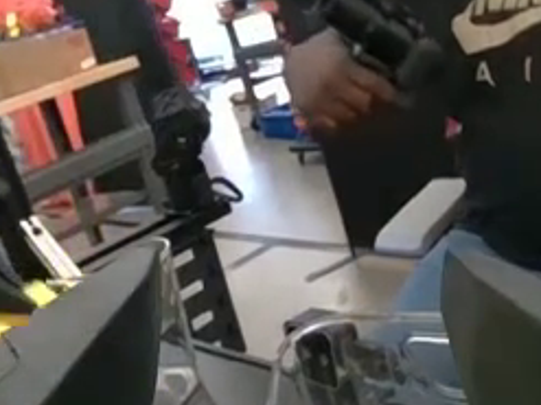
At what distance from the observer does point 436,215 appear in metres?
0.850

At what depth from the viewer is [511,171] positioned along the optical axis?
75.0cm

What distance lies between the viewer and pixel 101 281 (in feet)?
0.294

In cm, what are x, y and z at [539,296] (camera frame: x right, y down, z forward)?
(3.2, 1.1, 8.7)

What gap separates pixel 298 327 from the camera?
0.464 m

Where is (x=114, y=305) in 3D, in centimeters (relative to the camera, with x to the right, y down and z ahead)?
(-1.8, 1.2, 8.1)

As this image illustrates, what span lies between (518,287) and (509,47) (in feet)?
2.158

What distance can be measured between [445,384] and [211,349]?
201 millimetres

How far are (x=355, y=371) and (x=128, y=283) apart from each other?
0.383m

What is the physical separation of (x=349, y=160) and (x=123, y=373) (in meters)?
2.640

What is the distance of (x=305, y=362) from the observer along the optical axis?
18.44 inches

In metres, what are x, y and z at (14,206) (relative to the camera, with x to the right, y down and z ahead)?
(-0.282, 0.004, 0.769)

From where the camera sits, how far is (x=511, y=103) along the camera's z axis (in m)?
0.718

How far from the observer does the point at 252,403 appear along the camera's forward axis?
474mm

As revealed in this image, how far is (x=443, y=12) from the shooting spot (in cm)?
74.2

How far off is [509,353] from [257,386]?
0.421 metres

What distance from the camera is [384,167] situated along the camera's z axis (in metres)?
2.571

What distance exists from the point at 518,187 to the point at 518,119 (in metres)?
0.076
